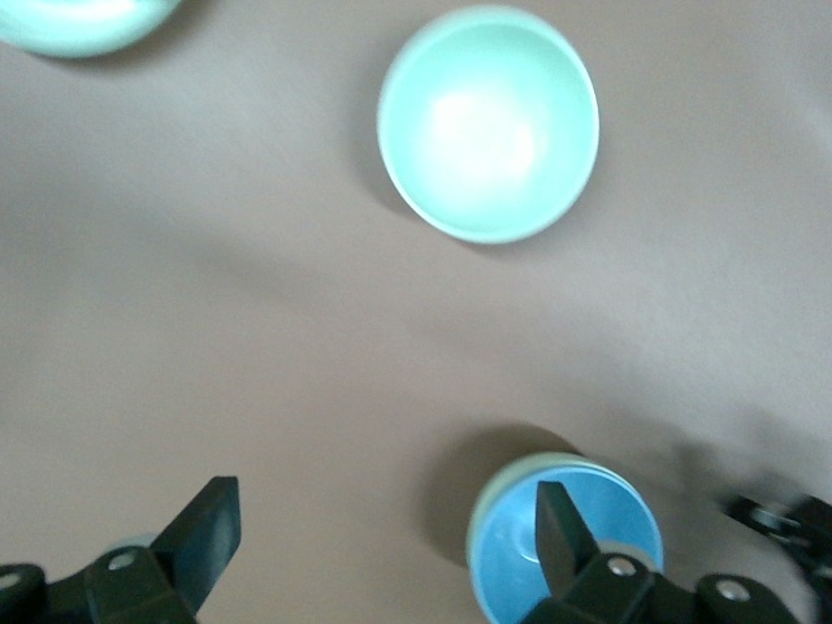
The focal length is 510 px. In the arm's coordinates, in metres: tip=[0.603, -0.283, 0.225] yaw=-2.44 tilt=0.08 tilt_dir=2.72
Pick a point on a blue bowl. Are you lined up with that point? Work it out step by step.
Blue bowl: pixel (68, 29)
Spot straight below the gripper: (396, 351)
Offset right in the image ≈ -0.214 m
Offset up in the image ≈ 0.228 m
Image right, in the arm's axes = (cos(yaw), sin(yaw)) = (cos(-2.44), sin(-2.44)) = (-0.764, -0.645)
Image up, in the arm's axes = (-sin(yaw), cos(yaw)) = (0.645, -0.764)
Move = offset right × image right + offset up × image up = -0.214 × (-0.764, -0.645) + 0.228 × (0.645, -0.764) = (0.311, -0.036) m
New position = tip + move = (0.603, -0.283) + (0.311, -0.036) = (0.914, -0.319) m
Distance to move = √(0.311² + (-0.036)²) = 0.313 m
Lined up (within 0.02 m)? 0.313 ≥ 0.02, so no
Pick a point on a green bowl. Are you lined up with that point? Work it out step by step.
Green bowl: pixel (489, 107)
Spot straight below the gripper: (396, 351)
Offset right in the image ≈ 0.067 m
Offset up in the image ≈ 0.174 m
Image right, in the arm's axes = (cos(yaw), sin(yaw)) = (cos(-2.44), sin(-2.44)) = (-0.764, -0.645)
Image up, in the arm's axes = (-sin(yaw), cos(yaw)) = (0.645, -0.764)
Move = offset right × image right + offset up × image up = 0.067 × (-0.764, -0.645) + 0.174 × (0.645, -0.764) = (0.061, -0.176) m
New position = tip + move = (0.603, -0.283) + (0.061, -0.176) = (0.664, -0.459) m
Distance to move = √(0.061² + (-0.176)²) = 0.186 m
Lined up (within 0.02 m)? 0.186 ≥ 0.02, so no
